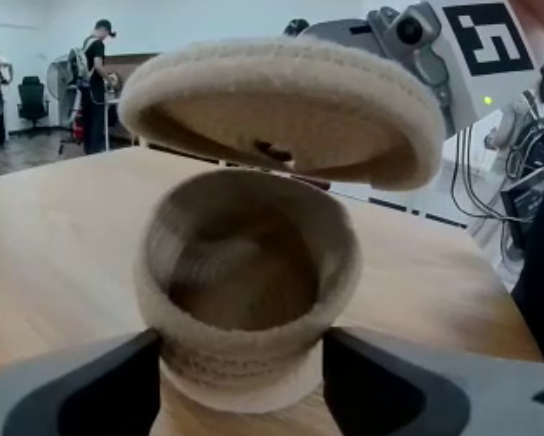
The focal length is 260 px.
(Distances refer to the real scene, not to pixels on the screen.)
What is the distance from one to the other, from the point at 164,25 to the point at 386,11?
3.90m

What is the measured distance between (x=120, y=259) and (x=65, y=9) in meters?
5.81

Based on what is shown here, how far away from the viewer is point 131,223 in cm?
28.8

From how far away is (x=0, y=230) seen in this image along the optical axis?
0.21m

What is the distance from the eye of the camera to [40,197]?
29.7 cm

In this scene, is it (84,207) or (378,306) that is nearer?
(378,306)

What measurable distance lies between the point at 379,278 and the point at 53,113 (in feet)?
19.96

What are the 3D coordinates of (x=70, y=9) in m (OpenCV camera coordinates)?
(-3.423, -3.674, 2.967)

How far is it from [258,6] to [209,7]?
638 millimetres

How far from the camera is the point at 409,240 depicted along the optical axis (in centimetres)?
36.9

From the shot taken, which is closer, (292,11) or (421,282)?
(421,282)

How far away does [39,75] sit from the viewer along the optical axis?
347.0cm

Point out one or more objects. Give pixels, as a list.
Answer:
- small woven box [242, 289]

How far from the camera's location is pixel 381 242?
349 mm

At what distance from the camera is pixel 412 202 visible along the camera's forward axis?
2740 millimetres

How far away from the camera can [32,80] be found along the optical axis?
3.34 meters

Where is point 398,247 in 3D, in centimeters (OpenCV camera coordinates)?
(17.2, 4.1, 34.3)
